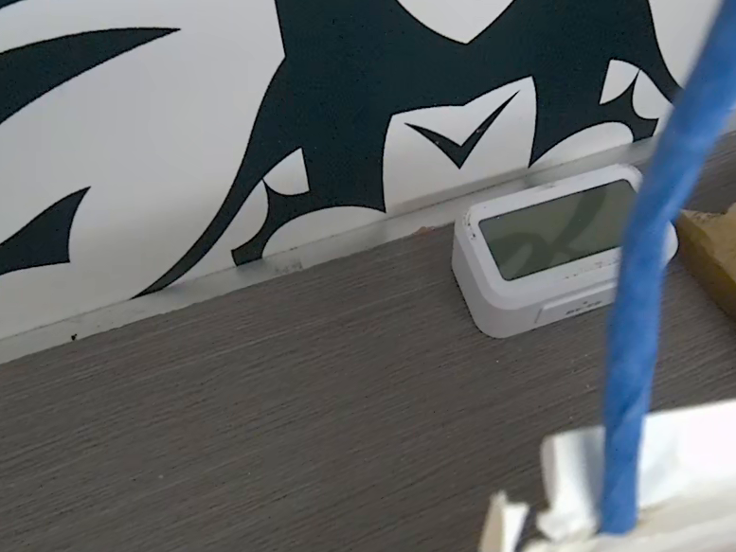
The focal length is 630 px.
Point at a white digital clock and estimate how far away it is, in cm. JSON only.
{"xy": [532, 240], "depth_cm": 40.8}
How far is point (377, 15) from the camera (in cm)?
37.7
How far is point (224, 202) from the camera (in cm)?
43.7
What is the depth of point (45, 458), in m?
0.384
